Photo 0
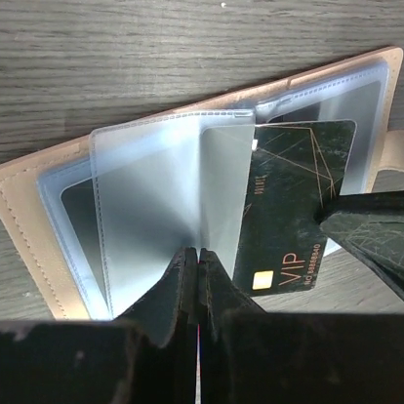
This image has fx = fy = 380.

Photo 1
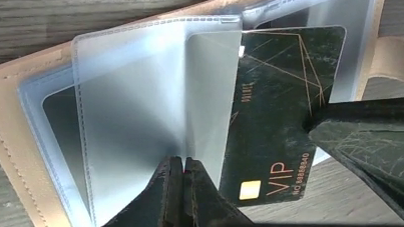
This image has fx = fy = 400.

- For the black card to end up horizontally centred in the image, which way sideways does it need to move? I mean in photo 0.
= left
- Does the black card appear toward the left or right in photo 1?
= right
